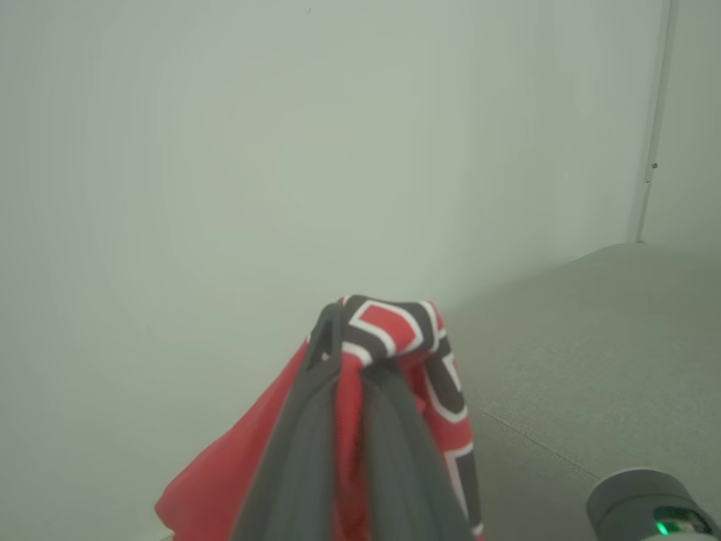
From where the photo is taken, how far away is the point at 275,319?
2.066 ft

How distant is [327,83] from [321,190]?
16.5 cm

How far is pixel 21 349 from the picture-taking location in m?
0.42

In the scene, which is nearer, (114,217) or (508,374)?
(114,217)

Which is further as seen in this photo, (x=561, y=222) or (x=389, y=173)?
(x=561, y=222)

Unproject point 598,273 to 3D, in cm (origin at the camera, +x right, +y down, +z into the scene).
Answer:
(55.8, 0.8, 86.8)

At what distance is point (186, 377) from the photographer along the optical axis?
0.56 meters

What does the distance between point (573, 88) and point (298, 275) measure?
0.90 meters

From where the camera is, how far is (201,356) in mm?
566

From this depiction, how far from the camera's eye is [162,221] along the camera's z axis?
18.75 inches

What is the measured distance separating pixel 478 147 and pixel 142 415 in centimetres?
80.2

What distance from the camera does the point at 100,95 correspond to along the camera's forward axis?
1.304 feet

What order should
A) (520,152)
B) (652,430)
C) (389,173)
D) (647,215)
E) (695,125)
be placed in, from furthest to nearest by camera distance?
1. (647,215)
2. (695,125)
3. (520,152)
4. (389,173)
5. (652,430)

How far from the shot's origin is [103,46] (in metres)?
0.39

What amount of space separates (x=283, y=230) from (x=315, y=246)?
0.233 ft

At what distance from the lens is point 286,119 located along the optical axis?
0.54 metres

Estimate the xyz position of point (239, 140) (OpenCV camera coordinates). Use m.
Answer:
(-0.169, -0.183, 0.506)
